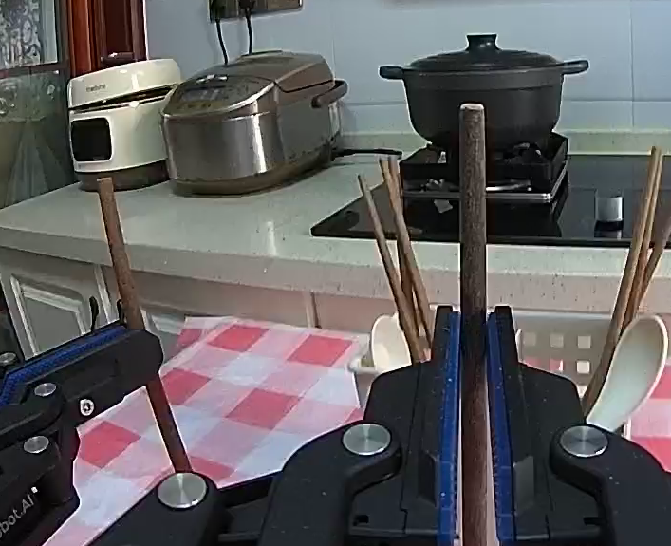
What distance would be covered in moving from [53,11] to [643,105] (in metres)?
1.419

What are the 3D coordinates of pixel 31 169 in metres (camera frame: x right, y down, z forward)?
(-0.860, -0.245, 1.463)

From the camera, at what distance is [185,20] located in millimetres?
1323

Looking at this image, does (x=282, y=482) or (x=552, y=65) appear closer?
(x=282, y=482)

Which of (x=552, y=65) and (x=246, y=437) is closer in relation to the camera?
(x=246, y=437)

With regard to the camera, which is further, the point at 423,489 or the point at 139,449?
the point at 139,449

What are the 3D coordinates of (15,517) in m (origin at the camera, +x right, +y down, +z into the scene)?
(-0.074, 0.056, 0.110)

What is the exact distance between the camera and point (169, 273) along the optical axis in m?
0.754

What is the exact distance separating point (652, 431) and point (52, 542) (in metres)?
0.485

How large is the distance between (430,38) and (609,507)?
1126mm

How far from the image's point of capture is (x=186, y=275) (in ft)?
2.433

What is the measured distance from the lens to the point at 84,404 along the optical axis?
16.4cm

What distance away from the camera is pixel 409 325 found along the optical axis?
35.8 cm

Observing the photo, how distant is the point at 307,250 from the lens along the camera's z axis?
66.7 centimetres

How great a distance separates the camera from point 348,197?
0.862 metres

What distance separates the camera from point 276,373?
61.1cm

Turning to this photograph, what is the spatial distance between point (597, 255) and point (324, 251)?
0.296 meters

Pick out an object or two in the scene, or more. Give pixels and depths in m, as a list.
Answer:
- darker chopstick [475,239]: 0.126 m
